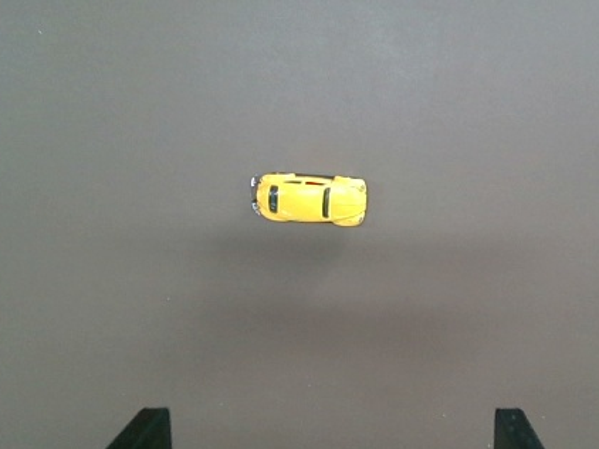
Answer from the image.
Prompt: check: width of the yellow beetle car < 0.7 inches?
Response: No

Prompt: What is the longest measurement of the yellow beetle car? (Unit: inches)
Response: About 4.3 inches

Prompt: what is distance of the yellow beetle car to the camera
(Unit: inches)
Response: About 20.4 inches

